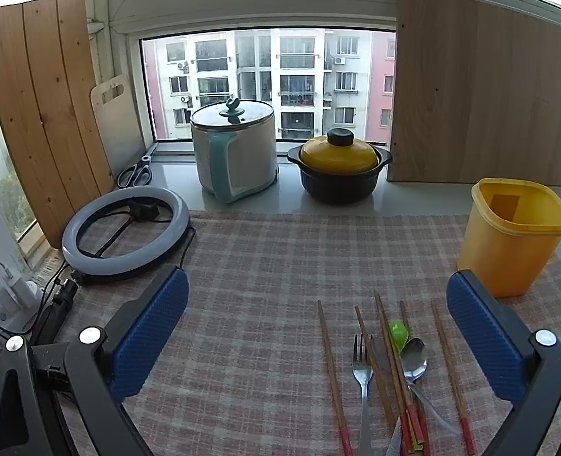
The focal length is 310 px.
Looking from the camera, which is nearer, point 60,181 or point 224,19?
point 60,181

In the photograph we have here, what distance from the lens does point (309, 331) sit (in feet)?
1.22

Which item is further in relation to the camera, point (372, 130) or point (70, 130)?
point (372, 130)

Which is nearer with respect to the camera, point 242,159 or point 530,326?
point 530,326

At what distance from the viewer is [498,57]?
45.5cm

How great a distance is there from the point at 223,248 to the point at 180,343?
0.18 metres

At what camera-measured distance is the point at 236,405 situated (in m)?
0.30

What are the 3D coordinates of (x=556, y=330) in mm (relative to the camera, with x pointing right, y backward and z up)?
(376, -293, -168)

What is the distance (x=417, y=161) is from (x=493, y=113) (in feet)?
0.69

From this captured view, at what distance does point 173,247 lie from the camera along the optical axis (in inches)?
18.83

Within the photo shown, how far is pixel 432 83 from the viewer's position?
0.51 metres

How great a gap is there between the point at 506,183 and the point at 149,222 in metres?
0.60

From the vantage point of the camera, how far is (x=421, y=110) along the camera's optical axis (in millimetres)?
547

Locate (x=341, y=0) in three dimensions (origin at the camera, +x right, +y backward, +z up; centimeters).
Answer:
(10.9, -47.6, 43.6)

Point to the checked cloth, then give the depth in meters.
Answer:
[263, 267], 0.460 meters

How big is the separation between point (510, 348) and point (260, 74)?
2.402 ft

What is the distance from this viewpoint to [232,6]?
0.51 metres

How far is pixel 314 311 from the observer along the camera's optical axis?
15.58 inches
